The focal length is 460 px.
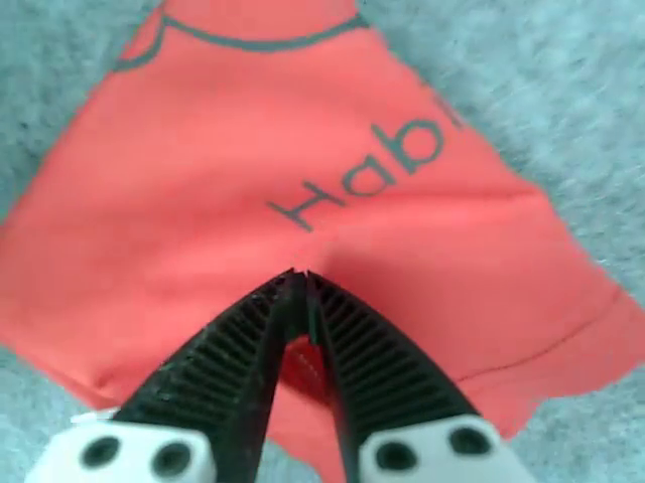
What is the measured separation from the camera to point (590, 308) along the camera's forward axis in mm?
157

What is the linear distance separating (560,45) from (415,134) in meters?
0.049

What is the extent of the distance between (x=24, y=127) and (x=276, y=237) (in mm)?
89

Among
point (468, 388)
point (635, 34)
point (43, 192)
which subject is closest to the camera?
point (635, 34)

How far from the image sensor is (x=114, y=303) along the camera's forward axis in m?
0.164

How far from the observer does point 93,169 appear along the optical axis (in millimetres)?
147

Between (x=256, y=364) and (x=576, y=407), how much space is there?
0.151 meters

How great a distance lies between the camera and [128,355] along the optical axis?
0.170m

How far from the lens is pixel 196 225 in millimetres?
152

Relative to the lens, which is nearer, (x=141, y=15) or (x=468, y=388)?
(x=141, y=15)

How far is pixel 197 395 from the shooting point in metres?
0.089

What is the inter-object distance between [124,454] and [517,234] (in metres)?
0.126

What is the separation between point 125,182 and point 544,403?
0.177m

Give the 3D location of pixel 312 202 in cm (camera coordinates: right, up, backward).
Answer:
(-0.1, 1.0, -14.7)

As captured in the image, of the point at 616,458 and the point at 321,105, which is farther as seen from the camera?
the point at 616,458

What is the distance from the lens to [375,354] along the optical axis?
100 millimetres

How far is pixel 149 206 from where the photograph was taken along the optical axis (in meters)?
0.150

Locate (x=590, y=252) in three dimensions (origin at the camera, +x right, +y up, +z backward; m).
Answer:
(0.091, -0.006, -0.153)

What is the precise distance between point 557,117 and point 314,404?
122mm

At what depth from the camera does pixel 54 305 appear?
16.4 cm

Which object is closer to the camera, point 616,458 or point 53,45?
point 53,45

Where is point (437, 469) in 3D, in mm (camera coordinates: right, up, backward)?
(18, -36, -70)

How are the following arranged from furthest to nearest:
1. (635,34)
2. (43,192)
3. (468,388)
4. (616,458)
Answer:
(616,458), (468,388), (43,192), (635,34)
